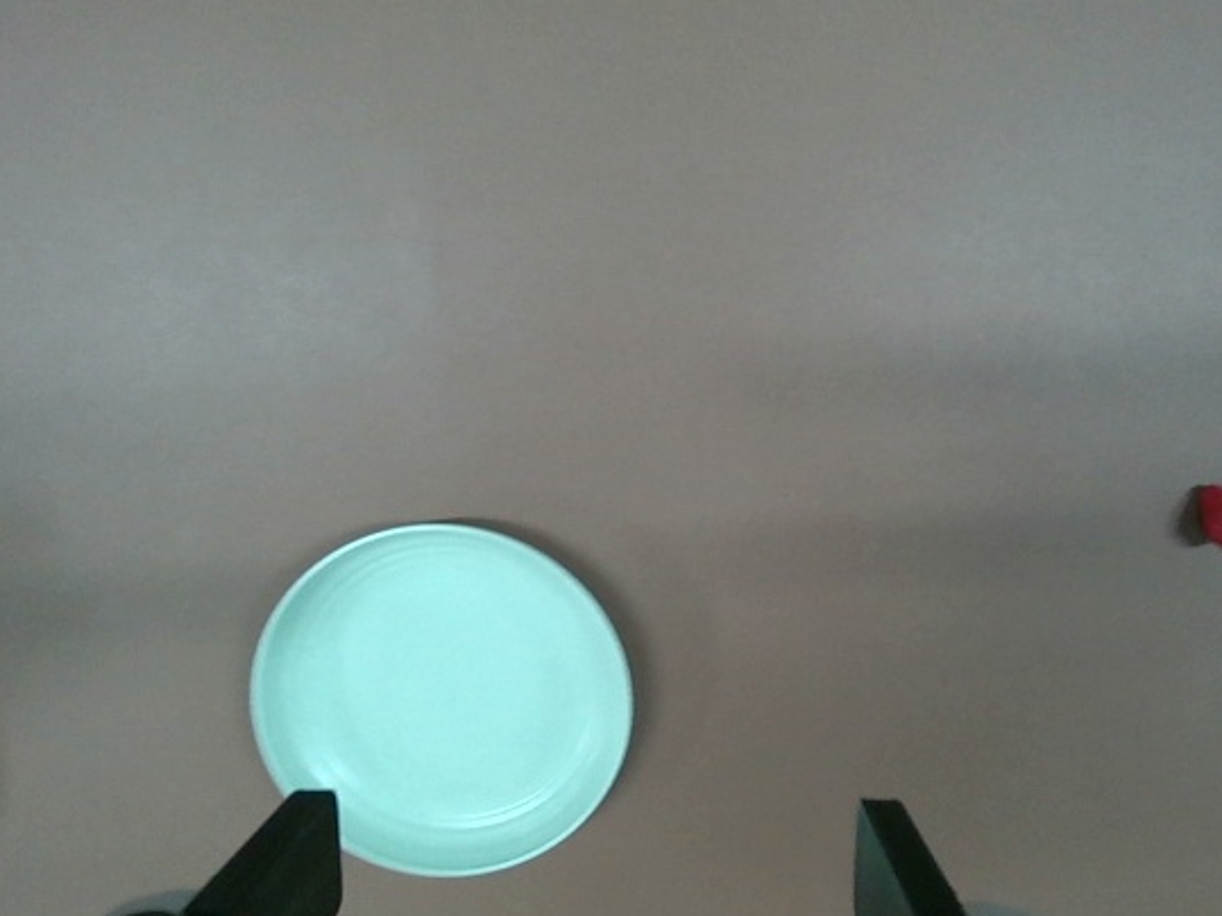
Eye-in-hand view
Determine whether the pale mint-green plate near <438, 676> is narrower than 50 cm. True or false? true
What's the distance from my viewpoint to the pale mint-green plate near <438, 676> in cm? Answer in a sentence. The distance between the lens and the pale mint-green plate near <438, 676> is 48.4 cm.
